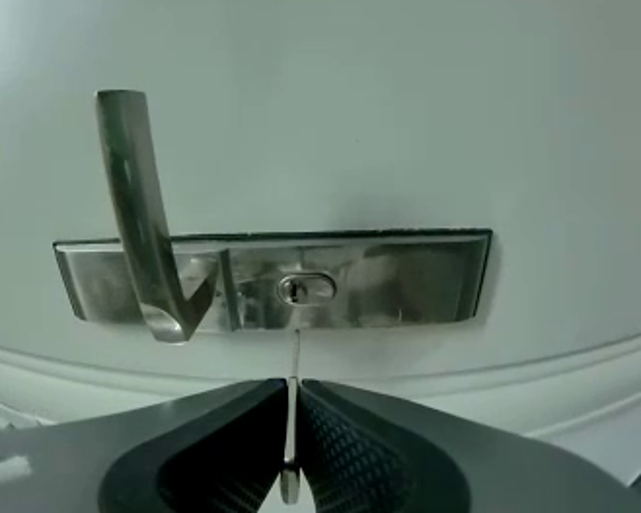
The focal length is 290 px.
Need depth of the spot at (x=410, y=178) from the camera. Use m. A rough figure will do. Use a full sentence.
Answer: The z-distance from the camera to the spot at (x=410, y=178) is 0.17 m.
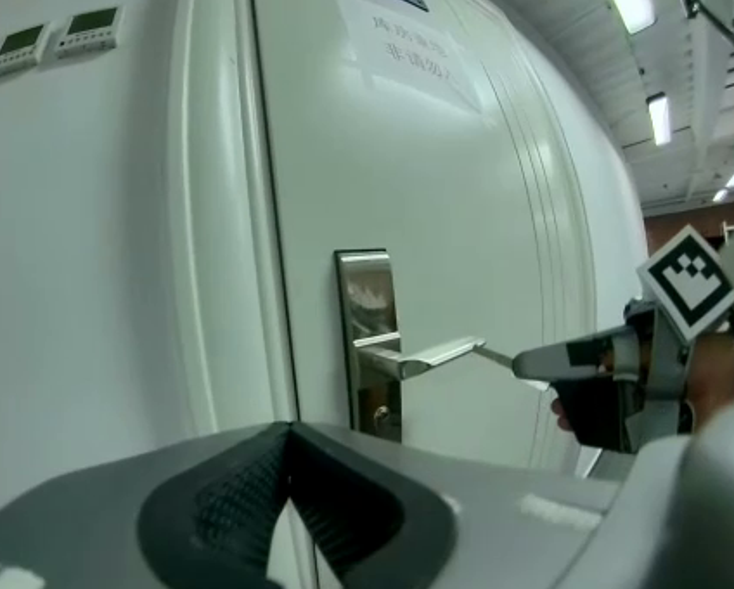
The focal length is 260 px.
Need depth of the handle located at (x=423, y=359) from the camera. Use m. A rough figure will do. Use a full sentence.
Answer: The z-distance from the camera to the handle located at (x=423, y=359) is 0.27 m.
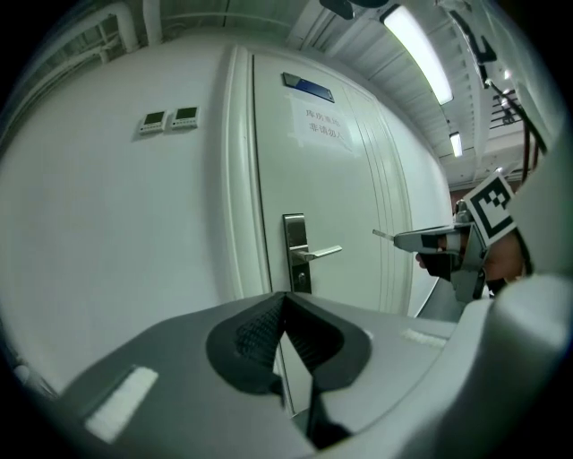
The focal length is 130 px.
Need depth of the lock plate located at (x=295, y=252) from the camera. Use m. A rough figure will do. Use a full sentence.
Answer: The z-distance from the camera to the lock plate located at (x=295, y=252) is 0.39 m.
